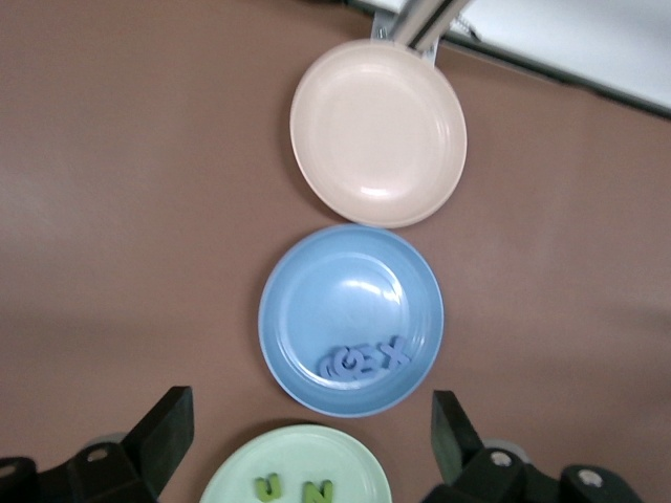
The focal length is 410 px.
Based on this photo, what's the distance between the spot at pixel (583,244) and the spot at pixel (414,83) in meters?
0.297
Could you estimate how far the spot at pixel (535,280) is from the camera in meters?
0.498
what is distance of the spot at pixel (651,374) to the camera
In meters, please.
0.539
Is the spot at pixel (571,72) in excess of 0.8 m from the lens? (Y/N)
N
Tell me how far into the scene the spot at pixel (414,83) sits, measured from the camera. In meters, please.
0.452
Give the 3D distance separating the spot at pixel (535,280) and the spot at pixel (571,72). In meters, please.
0.272
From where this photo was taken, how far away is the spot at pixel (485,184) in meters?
0.485
